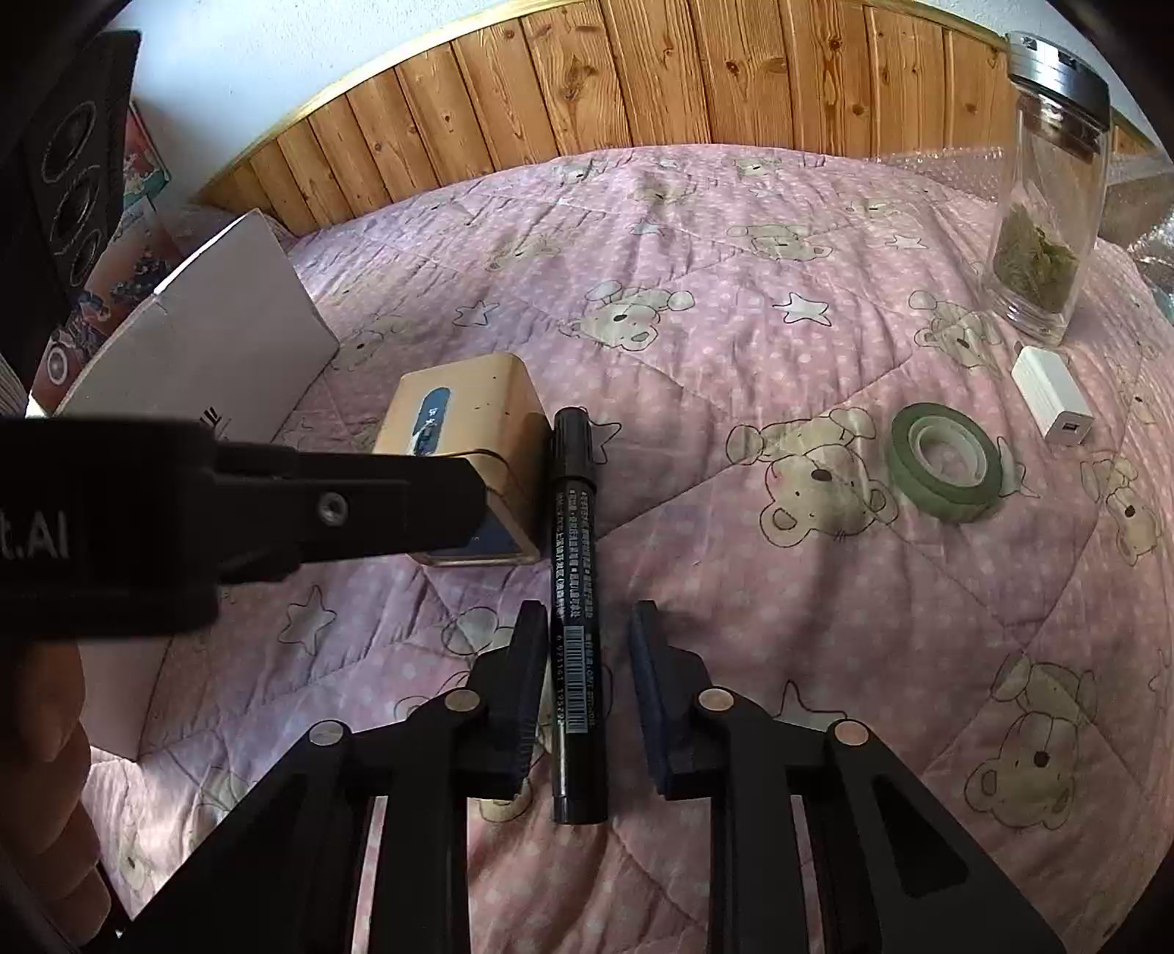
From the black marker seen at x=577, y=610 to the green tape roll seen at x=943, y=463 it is 14cm.
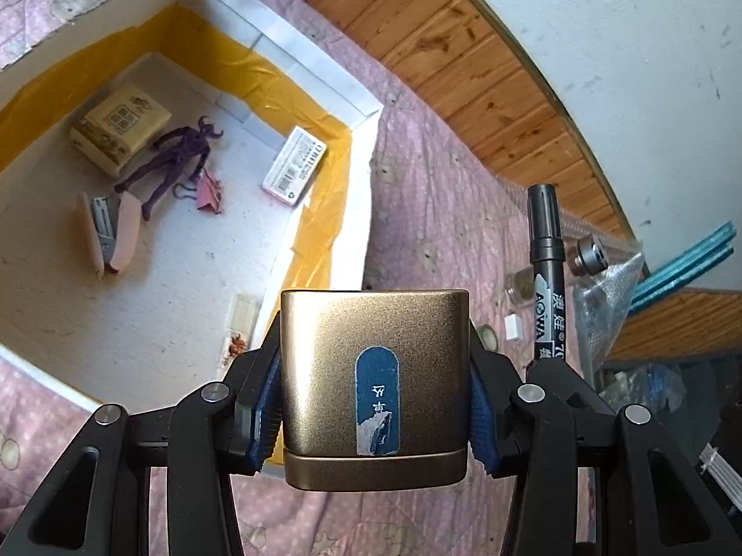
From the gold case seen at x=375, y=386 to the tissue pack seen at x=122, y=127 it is 27cm.
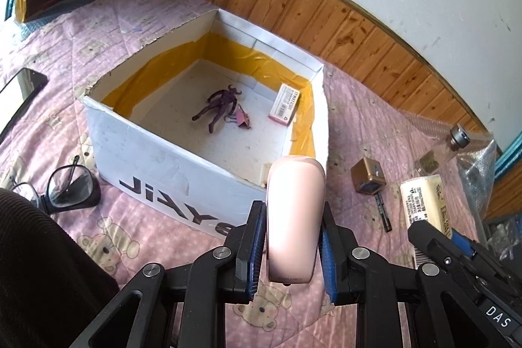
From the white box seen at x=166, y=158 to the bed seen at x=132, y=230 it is 11cm.
